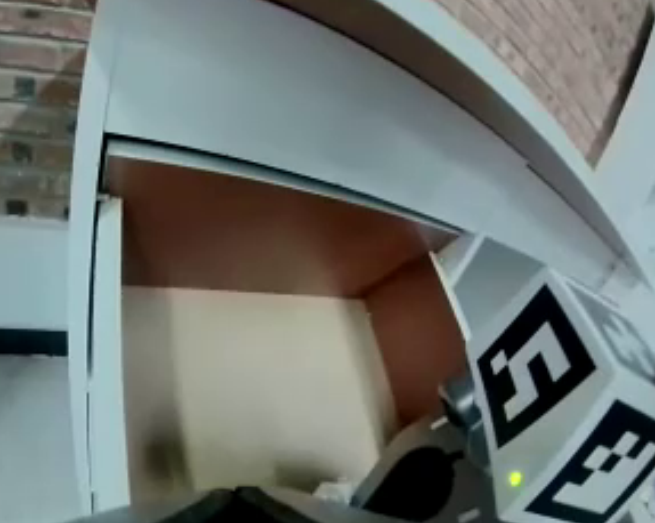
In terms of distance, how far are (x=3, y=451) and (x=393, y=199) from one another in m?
0.858

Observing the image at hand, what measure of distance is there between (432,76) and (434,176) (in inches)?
3.50

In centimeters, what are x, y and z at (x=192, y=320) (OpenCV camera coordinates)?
(-10.9, 4.7, 26.5)

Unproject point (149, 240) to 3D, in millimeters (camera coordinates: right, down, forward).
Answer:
(-119, -17, 216)

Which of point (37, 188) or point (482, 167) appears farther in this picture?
point (37, 188)

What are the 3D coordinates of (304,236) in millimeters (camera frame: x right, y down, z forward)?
(-17, -20, 269)

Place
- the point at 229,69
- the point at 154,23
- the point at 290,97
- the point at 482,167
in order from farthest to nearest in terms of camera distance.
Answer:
1. the point at 482,167
2. the point at 290,97
3. the point at 229,69
4. the point at 154,23

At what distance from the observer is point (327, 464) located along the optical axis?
27.1 cm

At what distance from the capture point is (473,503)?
6.01 inches

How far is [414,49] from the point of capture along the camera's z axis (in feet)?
0.516

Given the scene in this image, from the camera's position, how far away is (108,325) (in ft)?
0.445

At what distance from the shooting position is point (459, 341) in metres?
0.311

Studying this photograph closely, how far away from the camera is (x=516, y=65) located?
0.992 metres

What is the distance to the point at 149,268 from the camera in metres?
0.239

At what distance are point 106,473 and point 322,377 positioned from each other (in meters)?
0.230

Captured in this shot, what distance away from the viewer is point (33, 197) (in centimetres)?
53.9

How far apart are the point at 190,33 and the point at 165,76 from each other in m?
0.023

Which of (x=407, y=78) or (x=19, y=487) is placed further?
(x=19, y=487)

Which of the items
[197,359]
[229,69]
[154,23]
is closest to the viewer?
[154,23]

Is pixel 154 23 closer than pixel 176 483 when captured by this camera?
Yes

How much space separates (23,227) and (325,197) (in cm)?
67.0

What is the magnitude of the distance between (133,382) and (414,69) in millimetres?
263

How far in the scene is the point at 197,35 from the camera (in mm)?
133
